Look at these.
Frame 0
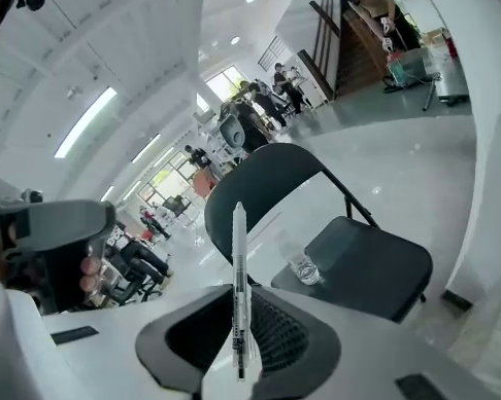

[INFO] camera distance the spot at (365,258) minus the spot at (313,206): -1.07 meters
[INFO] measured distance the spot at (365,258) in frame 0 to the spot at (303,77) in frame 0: 4.28 meters
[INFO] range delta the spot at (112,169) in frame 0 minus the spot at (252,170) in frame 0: 2.64 meters
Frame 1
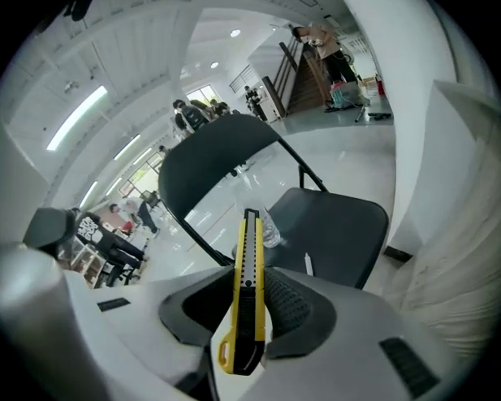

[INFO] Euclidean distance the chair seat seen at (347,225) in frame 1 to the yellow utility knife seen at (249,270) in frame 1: 0.32 meters
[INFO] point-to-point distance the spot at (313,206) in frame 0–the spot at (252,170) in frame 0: 1.12 meters
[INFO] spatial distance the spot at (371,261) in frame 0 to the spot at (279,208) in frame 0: 1.42 meters
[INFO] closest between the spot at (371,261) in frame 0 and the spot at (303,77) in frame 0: The spot at (371,261) in frame 0
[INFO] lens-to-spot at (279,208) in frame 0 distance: 1.79 meters
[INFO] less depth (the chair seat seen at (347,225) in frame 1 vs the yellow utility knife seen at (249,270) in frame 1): The yellow utility knife
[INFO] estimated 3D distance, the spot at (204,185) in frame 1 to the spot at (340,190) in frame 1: 1.05 meters
